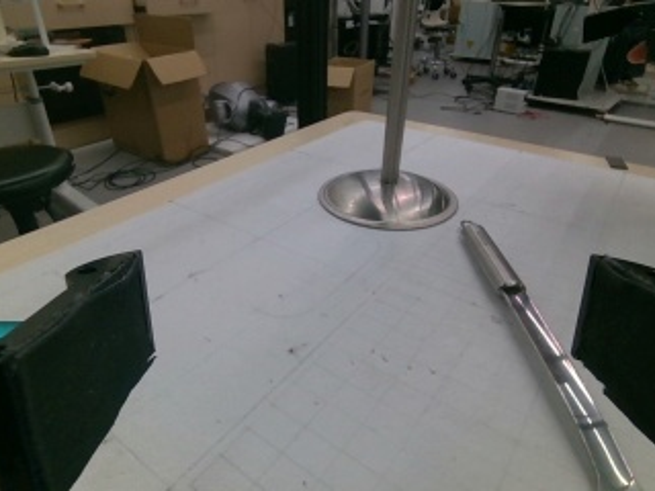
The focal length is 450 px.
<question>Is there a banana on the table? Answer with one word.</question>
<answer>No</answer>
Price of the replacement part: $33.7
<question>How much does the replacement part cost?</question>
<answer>The replacement part costs $33.7.</answer>
<question>Compute the depth of the point at (x=541, y=348) in camera coordinates. Round it. Spell it out.</question>
<answer>Twenty-eight centimetres</answer>
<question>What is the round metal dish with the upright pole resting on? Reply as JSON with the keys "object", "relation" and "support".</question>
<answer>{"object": "round metal dish with upright pole", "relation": "on", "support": "white-topped table"}</answer>
<question>Identify whichever of the point at (x=93, y=416) and the point at (x=617, y=66) lies farther from the camera.</question>
<answer>The point at (x=617, y=66)</answer>
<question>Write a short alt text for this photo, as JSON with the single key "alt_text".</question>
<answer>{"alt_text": "Two dark gripper fingers over a white tabletop holding metal items, with cardboard boxes and equipment in a cluttered room behind."}</answer>
<question>Of the point at (x=183, y=50) and the point at (x=226, y=207), which is a longer way from the camera?</question>
<answer>The point at (x=183, y=50)</answer>
